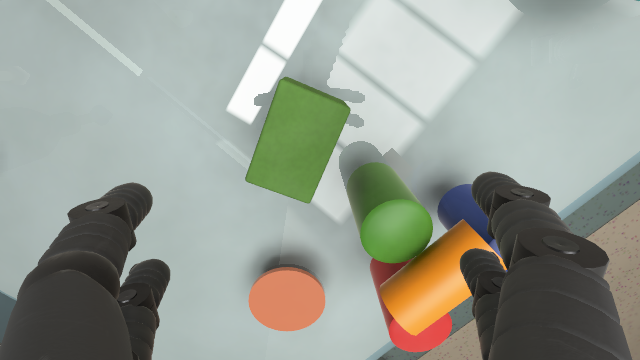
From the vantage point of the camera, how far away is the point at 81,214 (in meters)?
0.096

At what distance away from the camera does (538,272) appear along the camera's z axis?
2.50 inches

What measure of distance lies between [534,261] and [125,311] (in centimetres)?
12.4

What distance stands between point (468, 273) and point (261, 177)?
175 mm

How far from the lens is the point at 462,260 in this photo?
0.453ft

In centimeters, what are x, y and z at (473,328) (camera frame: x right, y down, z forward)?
(75.1, 72.7, 150.2)

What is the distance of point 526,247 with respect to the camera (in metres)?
0.072

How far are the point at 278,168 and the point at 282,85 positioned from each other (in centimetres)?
6.6

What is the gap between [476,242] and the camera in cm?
20.8

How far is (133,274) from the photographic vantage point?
0.128m

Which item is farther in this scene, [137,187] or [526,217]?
[137,187]

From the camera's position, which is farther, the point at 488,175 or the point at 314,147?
the point at 314,147

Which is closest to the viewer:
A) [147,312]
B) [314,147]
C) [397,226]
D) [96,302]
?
[96,302]

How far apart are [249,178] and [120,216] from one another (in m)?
0.157

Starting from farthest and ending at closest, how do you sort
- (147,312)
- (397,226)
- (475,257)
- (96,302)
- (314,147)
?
(314,147) > (397,226) > (475,257) > (147,312) > (96,302)

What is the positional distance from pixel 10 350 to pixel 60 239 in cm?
4.0

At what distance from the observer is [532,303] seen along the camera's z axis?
5.6 cm

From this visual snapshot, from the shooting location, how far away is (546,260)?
0.067m

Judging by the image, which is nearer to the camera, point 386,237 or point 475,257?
point 475,257

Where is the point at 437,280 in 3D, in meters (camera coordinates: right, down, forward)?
(0.082, 0.070, 0.215)

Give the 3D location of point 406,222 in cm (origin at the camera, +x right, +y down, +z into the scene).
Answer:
(6.4, 3.2, 22.8)

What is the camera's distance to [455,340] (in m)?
1.526

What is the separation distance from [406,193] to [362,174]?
6.0 cm
